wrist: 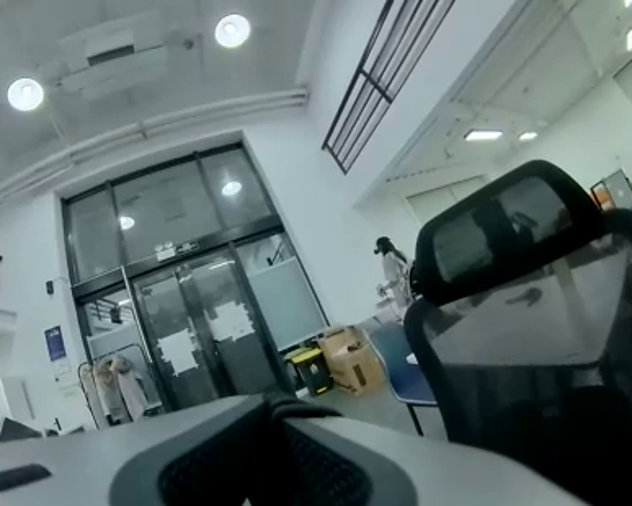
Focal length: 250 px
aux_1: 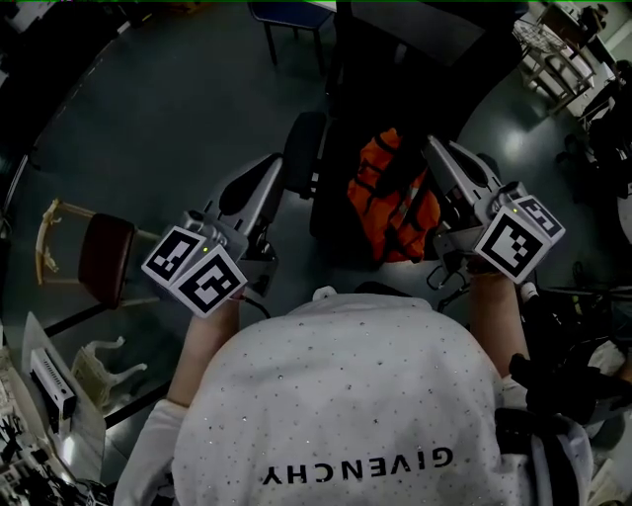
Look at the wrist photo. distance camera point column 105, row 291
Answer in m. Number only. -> 2.67
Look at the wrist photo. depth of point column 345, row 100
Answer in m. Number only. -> 3.44
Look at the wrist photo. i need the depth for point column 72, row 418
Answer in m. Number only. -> 1.74
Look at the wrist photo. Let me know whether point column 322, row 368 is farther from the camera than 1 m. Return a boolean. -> true
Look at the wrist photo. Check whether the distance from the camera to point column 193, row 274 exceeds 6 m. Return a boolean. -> false
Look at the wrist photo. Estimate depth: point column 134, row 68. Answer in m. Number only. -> 2.45
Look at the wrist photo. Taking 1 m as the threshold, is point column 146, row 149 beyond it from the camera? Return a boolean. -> true
